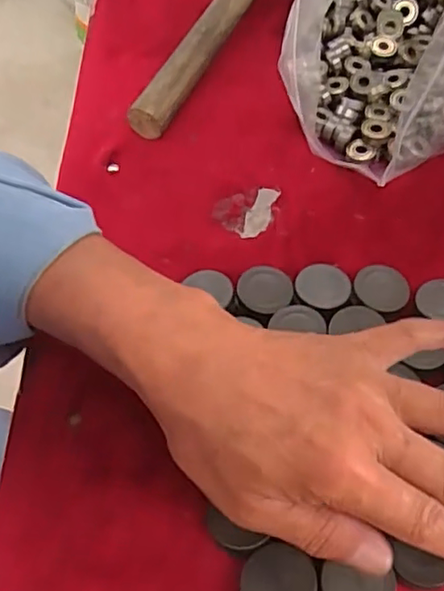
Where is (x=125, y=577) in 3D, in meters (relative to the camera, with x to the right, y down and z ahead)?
(-0.044, 0.131, 0.278)

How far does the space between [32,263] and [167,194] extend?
0.16 m

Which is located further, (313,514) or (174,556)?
(174,556)

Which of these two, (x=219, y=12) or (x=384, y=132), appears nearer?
(x=384, y=132)

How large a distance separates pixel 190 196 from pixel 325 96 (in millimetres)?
131

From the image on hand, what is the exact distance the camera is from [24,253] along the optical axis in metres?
0.29

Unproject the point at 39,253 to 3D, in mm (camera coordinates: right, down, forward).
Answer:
(-84, -20, 289)

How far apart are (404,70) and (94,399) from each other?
337 mm

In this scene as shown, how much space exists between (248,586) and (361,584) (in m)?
0.05

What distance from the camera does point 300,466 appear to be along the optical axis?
0.23 metres

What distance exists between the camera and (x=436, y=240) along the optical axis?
0.37m

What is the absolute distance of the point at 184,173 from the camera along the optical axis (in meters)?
0.44

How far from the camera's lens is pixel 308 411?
9.20 inches

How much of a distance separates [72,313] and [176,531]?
114 millimetres

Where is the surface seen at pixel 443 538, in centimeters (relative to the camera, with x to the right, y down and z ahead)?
(8.9, 9.7, 22.8)

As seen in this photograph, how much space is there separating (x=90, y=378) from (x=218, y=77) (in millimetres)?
298

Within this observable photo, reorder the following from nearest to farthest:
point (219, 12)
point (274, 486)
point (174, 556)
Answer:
point (274, 486), point (174, 556), point (219, 12)

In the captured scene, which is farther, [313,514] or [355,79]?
[355,79]

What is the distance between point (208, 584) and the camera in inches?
10.65

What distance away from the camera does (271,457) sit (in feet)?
0.75

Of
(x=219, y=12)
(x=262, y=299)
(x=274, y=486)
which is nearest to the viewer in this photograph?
(x=274, y=486)

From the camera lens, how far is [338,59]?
46.1cm

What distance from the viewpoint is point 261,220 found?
0.40m
